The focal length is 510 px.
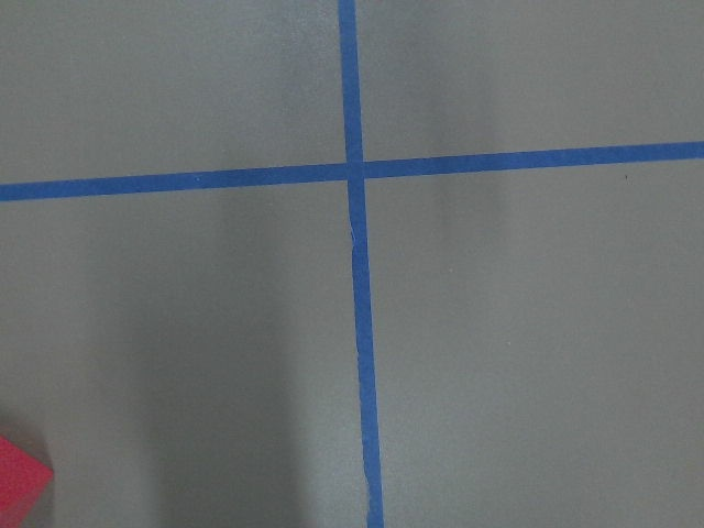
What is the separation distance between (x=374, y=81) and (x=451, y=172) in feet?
0.236

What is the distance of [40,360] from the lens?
31.1 centimetres

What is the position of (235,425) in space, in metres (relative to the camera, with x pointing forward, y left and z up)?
(0.314, 0.072, -0.101)

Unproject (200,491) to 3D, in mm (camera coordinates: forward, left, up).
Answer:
(315, 94, -142)

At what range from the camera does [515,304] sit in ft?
1.029

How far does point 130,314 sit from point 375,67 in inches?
8.36

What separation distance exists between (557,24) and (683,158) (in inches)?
4.47

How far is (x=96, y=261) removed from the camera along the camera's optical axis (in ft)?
1.017

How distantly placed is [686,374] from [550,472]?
0.105 meters

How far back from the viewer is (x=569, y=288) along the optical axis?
31.4 cm

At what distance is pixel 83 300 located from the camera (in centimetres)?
31.1

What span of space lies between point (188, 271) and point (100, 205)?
0.067 metres

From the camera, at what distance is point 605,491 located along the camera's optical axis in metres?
0.318

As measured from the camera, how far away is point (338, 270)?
31.2 centimetres

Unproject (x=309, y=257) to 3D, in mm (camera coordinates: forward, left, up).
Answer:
(311, 26, 3)

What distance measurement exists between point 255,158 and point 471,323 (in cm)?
16.7

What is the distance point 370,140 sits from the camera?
0.309 metres

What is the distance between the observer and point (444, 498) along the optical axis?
31.6 cm
